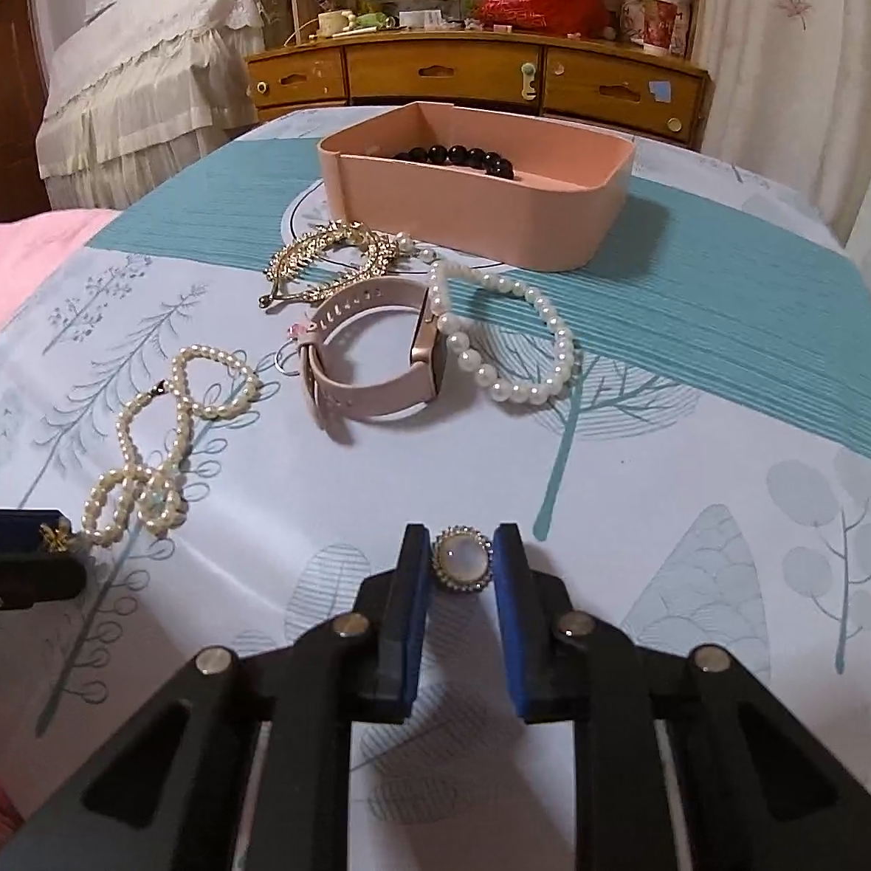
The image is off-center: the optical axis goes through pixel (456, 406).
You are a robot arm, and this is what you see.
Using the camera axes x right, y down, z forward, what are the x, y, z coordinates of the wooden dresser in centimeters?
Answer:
30.2, -70.7, 71.8
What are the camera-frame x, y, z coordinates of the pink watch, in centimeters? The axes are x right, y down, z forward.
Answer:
-1.4, -1.1, 15.1
